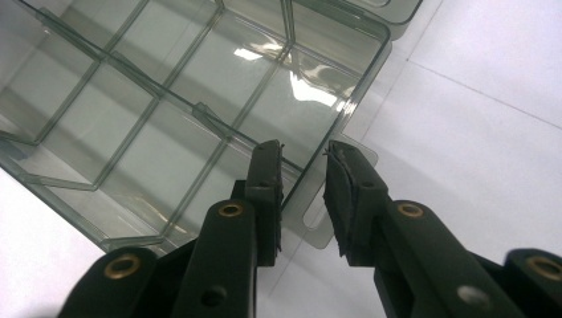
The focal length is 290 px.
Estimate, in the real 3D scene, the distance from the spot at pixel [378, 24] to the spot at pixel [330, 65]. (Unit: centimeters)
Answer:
4.7cm.
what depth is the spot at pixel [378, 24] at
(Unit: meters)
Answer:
0.105m.
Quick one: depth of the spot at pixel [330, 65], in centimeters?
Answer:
15.2cm.
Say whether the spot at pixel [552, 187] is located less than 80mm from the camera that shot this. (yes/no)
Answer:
No.
